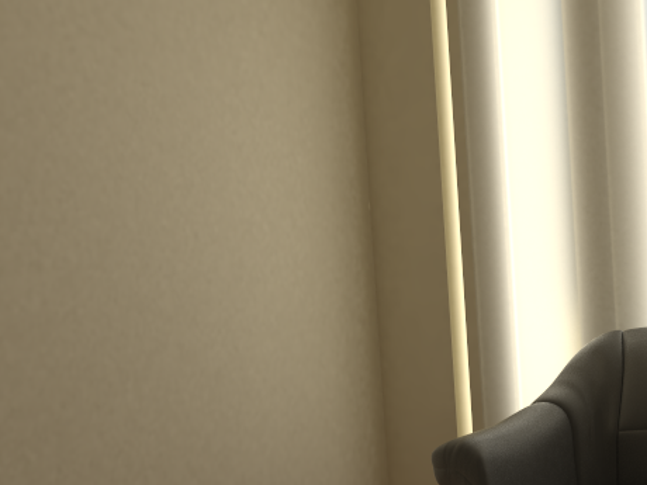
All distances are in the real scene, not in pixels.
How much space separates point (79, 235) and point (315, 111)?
1245 mm

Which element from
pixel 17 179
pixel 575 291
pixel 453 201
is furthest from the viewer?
pixel 453 201

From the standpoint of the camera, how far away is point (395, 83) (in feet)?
16.0

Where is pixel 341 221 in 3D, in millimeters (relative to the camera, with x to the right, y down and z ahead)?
(69, -82, 4843)

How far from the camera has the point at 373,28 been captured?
4.92 meters

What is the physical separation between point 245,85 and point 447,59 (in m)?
0.86

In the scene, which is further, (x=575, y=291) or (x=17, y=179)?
(x=575, y=291)

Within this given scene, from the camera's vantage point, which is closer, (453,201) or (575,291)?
(575,291)

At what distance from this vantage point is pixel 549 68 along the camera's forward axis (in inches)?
174

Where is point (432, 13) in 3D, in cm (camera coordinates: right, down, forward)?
(41, -87, 475)

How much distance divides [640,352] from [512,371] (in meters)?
0.75

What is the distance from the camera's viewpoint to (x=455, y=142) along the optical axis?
4.71 m

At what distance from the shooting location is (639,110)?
13.8 feet

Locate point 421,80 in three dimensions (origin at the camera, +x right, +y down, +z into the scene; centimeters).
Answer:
(38, -62, 479)

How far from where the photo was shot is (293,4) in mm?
4666

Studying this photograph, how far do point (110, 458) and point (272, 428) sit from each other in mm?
759

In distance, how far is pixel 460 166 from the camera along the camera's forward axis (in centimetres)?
470

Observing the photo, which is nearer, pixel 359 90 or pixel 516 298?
pixel 516 298

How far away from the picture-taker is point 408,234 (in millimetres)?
4876

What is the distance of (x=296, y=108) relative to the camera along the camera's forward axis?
15.3 feet

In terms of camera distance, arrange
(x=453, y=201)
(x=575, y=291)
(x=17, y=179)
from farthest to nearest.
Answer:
(x=453, y=201)
(x=575, y=291)
(x=17, y=179)

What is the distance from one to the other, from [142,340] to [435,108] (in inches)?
58.8

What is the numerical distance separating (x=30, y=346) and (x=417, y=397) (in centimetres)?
176
